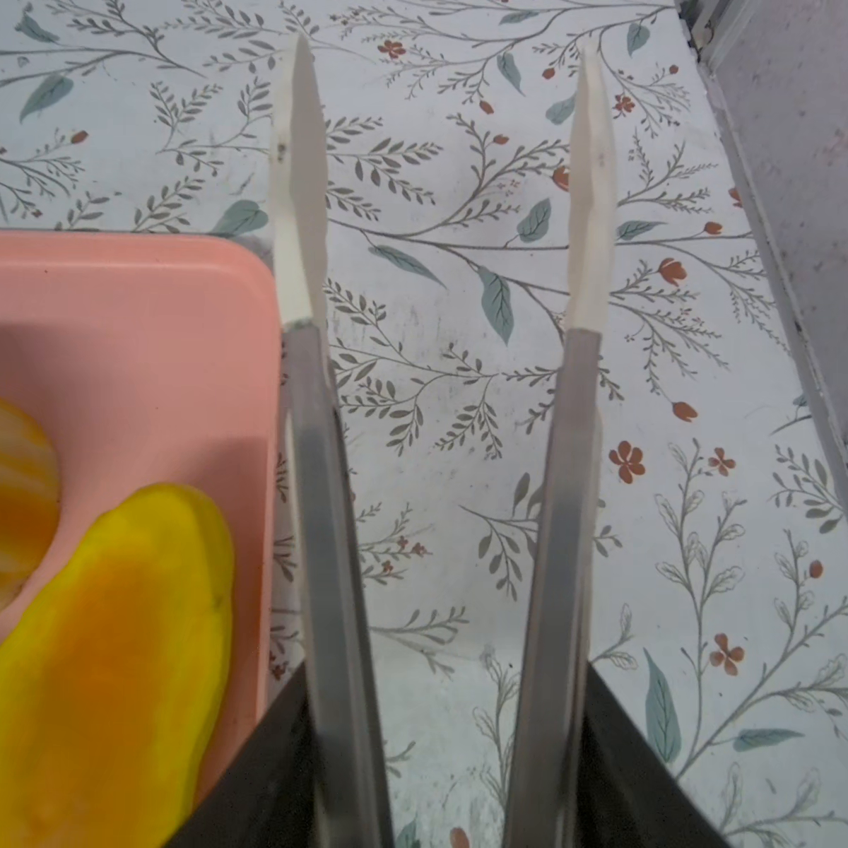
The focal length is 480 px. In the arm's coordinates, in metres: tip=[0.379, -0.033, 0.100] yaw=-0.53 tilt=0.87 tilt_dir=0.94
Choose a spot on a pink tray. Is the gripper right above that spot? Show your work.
Pink tray: at (119, 331)
Going straight down, the gripper lands at: (414, 658)
Gap right in the image ≈ -0.126 m
Gap up in the image ≈ 0.116 m
Image right, in the arm's axes = (cos(yaw), sin(yaw)) = (cos(-0.53), sin(-0.53)) = (0.863, -0.506)
Image up, in the arm's axes = (-sin(yaw), cos(yaw)) = (0.506, 0.863)
Move = gap right × image right + gap up × image up = -0.126 × (0.863, -0.506) + 0.116 × (0.506, 0.863) = (-0.050, 0.164) m
Goal = tip + move = (0.379, -0.033) + (-0.050, 0.164) = (0.329, 0.131) m
Length of the move = √((-0.050)² + 0.164²) = 0.171 m
Lined up (within 0.02 m)? 0.171 ≥ 0.02, so no
